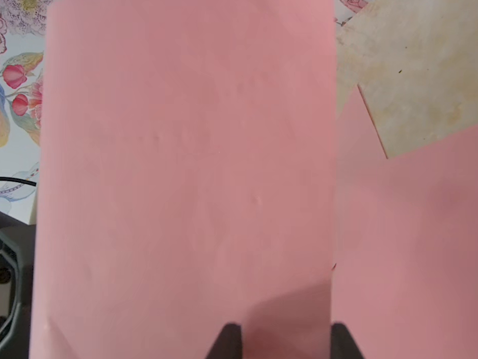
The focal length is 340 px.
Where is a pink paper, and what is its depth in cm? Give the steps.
Position in the image: (188, 125)
Edge pixels: (38, 209), (333, 219)
Size in the image = sqrt((333 - 38)**2 + (219 - 209)**2) = 295 px
Real size ~ 9.1 cm
Distance = focal length * real size / size in the image = 340 * 9.1 / 295 = 10.5 cm
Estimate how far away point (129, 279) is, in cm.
10.0
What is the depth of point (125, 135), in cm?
10.4
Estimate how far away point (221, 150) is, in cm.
9.8
